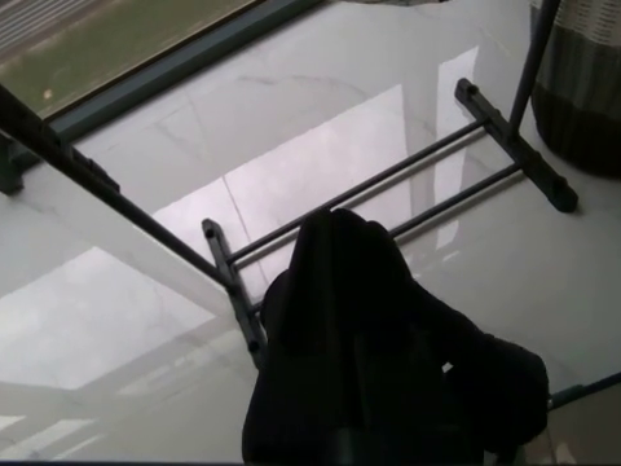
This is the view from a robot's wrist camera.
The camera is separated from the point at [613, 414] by 53 centimeters.
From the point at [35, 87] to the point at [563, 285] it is 148 centimeters.
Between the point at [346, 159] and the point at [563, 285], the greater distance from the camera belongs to the point at [346, 159].
